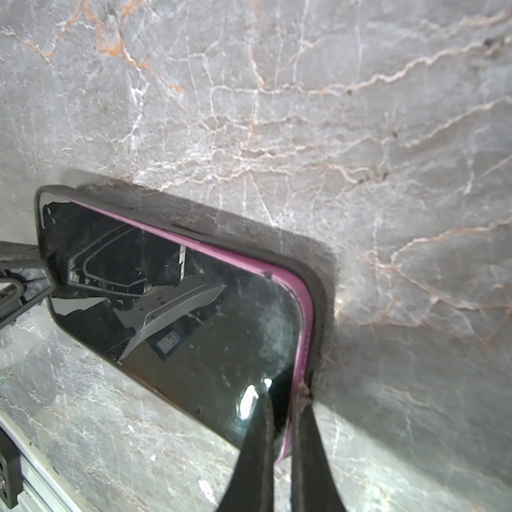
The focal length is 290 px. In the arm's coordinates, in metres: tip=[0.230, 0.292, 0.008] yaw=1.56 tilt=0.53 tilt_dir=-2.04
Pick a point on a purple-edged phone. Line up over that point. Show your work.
Purple-edged phone: pixel (200, 313)
Spot straight below the gripper: (295, 383)
Error right in the image ≈ -0.034 m
Error up in the image ≈ 0.023 m
Image right, in the arm's axes = (cos(yaw), sin(yaw)) = (cos(1.56), sin(1.56)) = (0.011, 1.000)
Image up, in the arm's axes = (-sin(yaw), cos(yaw)) = (-1.000, 0.011)
Move = error right * image right + error up * image up = -0.034 * (0.011, 1.000) + 0.023 * (-1.000, 0.011) = (-0.023, -0.034) m
New position = tip + move = (0.230, 0.292) + (-0.023, -0.034) = (0.207, 0.258) m
Distance to move = sqrt((-0.023)^2 + (-0.034)^2) = 0.041 m
Lined up already (within 0.02 m)? 0.041 >= 0.02, so no
